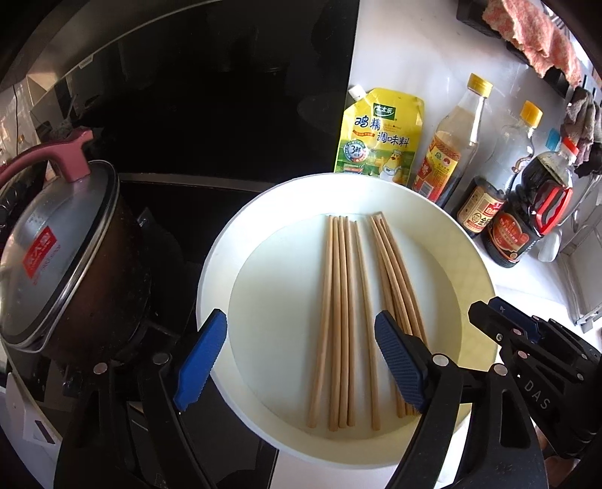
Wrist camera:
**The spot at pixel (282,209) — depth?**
256 mm.

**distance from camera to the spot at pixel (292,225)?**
276 mm.

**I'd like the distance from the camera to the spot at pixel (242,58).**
190 mm.

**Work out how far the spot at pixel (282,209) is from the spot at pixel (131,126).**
323 mm.

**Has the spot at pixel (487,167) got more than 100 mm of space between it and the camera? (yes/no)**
Yes.

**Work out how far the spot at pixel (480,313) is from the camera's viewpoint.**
127 mm.

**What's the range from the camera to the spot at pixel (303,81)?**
210 mm.

